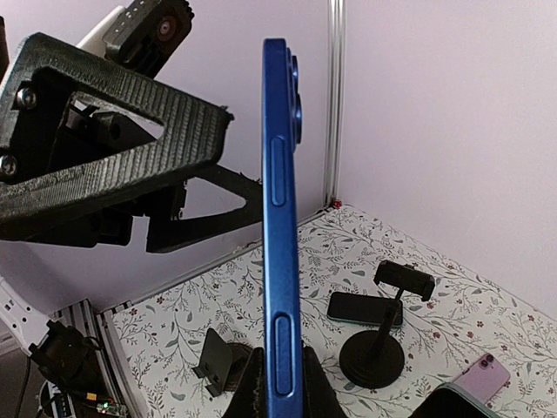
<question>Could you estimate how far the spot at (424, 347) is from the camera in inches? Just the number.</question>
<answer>17.6</answer>
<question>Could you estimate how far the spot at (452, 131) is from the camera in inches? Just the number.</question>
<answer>21.5</answer>
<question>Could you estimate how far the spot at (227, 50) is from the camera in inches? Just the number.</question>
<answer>21.4</answer>
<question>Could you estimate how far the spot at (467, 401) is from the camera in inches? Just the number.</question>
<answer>4.8</answer>
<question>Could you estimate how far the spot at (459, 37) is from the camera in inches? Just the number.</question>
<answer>17.7</answer>
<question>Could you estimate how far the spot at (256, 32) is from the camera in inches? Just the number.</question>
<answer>22.1</answer>
